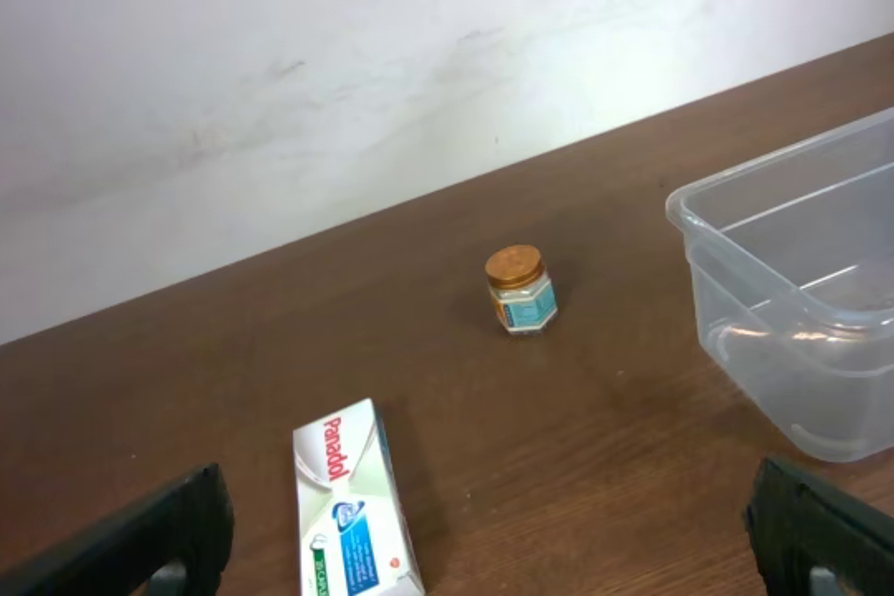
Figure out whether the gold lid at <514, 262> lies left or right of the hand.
right
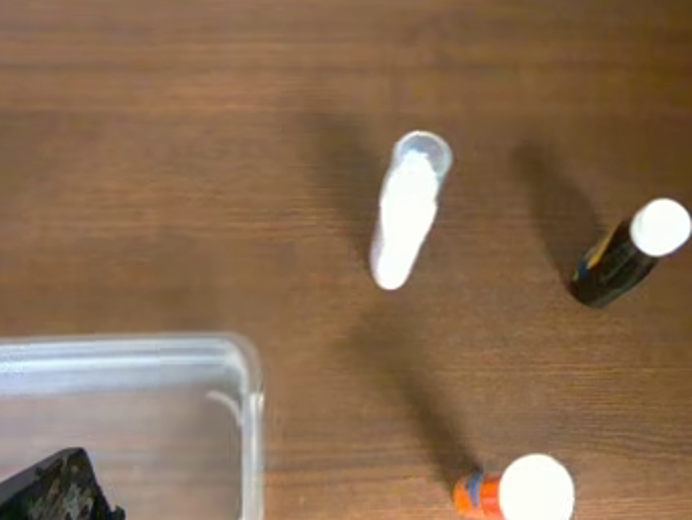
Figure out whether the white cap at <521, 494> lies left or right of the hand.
right
